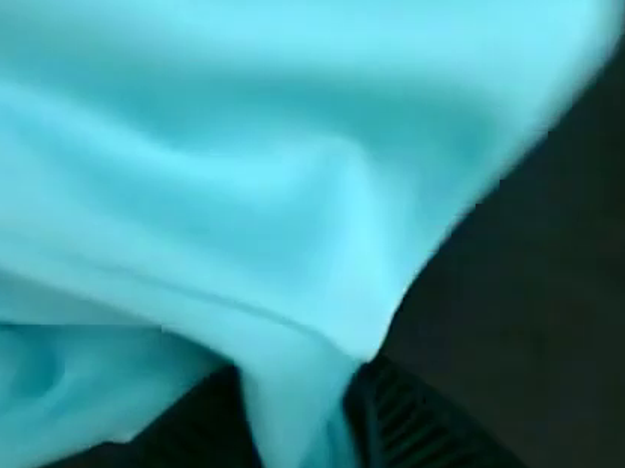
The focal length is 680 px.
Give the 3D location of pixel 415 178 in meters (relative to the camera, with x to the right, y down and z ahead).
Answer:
(0.017, -0.009, 0.114)

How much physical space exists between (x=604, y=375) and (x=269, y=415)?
0.065m

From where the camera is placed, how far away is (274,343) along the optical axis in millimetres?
114

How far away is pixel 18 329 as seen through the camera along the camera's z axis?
0.121 m

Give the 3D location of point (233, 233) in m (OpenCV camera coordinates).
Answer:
(-0.013, 0.000, 0.113)

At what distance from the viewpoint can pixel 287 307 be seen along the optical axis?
4.54 inches

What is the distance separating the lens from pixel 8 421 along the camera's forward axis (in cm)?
12.4

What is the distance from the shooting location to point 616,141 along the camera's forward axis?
0.365 feet

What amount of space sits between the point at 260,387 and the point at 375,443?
0.077 feet

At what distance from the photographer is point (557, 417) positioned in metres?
0.134

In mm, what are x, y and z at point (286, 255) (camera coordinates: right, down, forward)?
(-4, 4, 114)

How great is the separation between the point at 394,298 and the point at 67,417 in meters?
0.062

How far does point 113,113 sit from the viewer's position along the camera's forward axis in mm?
111

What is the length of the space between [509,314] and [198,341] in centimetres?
5.7

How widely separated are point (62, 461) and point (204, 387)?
47 mm

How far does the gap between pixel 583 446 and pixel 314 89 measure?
0.089 meters

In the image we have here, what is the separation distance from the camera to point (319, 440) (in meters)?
0.118

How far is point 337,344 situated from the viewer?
11.7 cm
